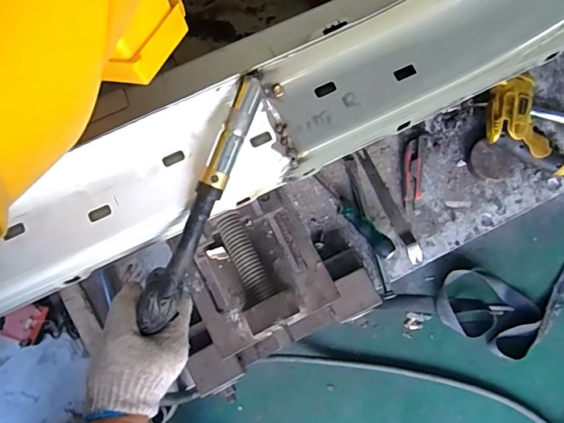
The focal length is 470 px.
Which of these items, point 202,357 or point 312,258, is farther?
point 202,357

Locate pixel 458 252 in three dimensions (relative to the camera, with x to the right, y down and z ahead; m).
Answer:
(0.516, 0.119, 1.364)

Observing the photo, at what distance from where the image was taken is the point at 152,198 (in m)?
0.41

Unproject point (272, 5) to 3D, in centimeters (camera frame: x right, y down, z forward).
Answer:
(-1.2, -25.9, 58.6)

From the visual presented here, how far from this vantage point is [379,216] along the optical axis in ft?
2.85

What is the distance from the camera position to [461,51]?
42.7cm

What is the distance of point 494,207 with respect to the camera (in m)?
0.86

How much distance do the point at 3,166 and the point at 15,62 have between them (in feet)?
0.18

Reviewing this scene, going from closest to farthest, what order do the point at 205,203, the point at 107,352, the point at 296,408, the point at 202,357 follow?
1. the point at 205,203
2. the point at 107,352
3. the point at 202,357
4. the point at 296,408

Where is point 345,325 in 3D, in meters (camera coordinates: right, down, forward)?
(0.180, 0.323, 1.322)

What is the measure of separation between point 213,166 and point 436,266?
3.662 ft

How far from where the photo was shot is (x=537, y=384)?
4.158 ft

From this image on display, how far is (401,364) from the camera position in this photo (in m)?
1.29

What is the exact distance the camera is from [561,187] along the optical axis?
0.87 metres

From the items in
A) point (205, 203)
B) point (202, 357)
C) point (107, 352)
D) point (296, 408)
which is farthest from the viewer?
point (296, 408)

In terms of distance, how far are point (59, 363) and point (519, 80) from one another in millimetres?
957

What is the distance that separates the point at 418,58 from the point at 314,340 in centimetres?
100.7

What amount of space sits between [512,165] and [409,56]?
550mm

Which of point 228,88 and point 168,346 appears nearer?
point 228,88

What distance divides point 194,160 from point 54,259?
0.15 metres

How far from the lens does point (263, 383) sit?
1.30 m

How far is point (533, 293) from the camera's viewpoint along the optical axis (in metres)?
1.33
